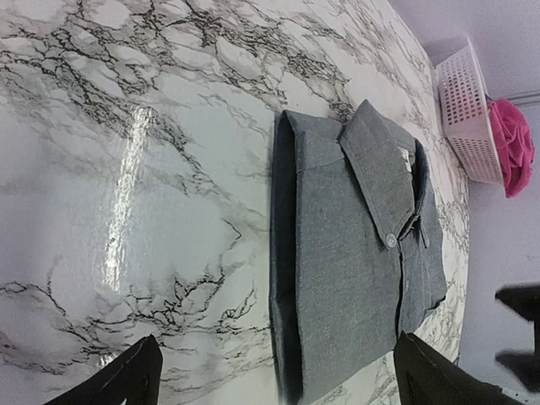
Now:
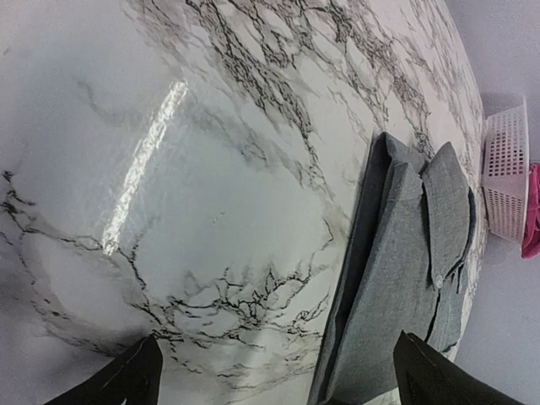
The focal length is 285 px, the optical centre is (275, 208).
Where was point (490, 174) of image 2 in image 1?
[450, 122]
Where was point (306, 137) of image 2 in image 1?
[182, 149]
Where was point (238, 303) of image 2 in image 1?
[152, 313]
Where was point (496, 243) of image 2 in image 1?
[478, 189]
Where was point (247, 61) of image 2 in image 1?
[106, 101]
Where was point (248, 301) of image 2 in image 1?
[162, 310]
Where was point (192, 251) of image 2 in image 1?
[95, 277]
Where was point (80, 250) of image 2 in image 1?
[10, 294]
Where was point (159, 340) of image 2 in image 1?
[90, 355]
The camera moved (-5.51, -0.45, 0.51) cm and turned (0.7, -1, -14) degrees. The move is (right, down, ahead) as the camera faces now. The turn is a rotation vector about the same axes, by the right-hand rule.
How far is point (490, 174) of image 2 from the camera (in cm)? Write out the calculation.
In image 1: (450, 122)
Lens distortion: too large to triangulate
Estimated depth ≈ 46.7 cm
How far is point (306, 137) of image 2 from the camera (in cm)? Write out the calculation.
In image 1: (182, 149)
Lens distortion: small
Without the rotation = (182, 149) rotated by (-0.7, 1, 14) degrees = (204, 133)
Parallax in x = 204 − 306 = -102 px
Pixels from centre = 204 − 275 = -71 px
Depth = (focal length × move right − pixels from centre × move ahead) ÷ parallax = (285 × (-5.51) − (-71) × 0.51) ÷ (-102) = (-1570.35 − (-36.21)) ÷ (-102) = -1534.14 ÷ (-102) = 15.0 cm
